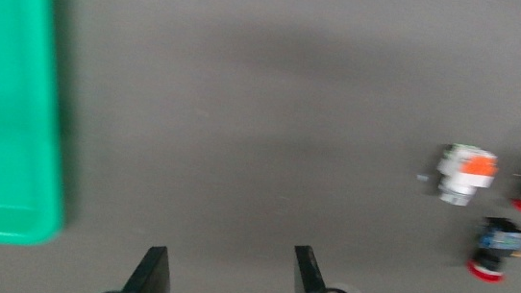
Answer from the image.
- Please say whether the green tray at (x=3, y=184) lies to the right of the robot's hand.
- Nope.
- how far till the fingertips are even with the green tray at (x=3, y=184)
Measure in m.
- 0.206m.
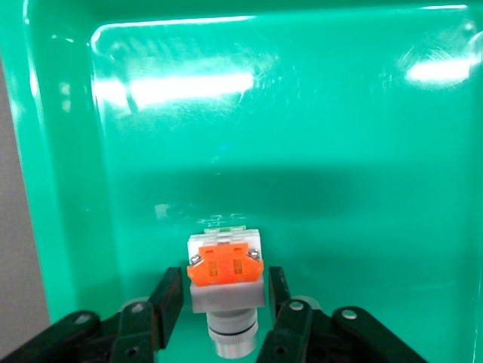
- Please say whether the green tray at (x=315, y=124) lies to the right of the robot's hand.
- Yep.
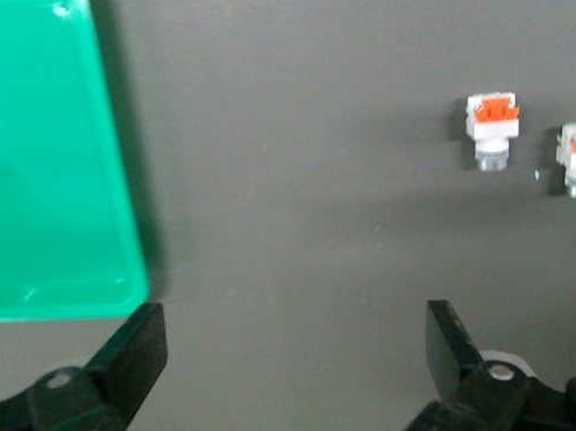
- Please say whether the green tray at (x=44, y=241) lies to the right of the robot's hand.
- Nope.
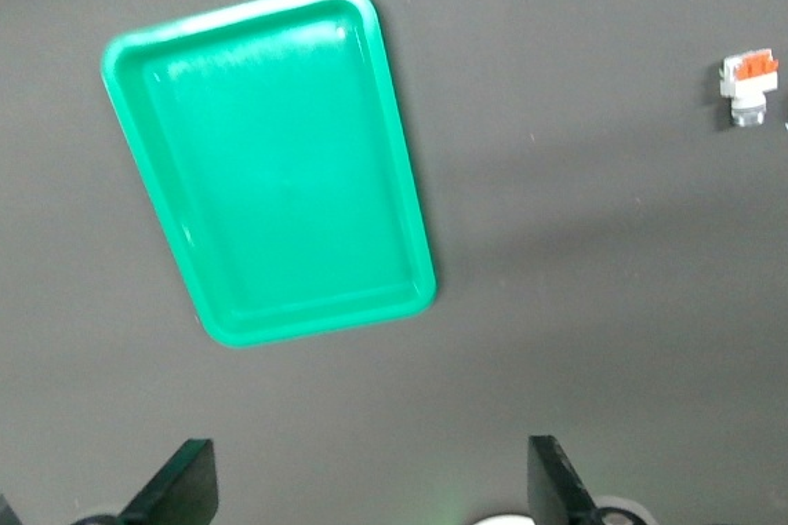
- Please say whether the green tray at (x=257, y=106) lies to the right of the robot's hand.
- Nope.
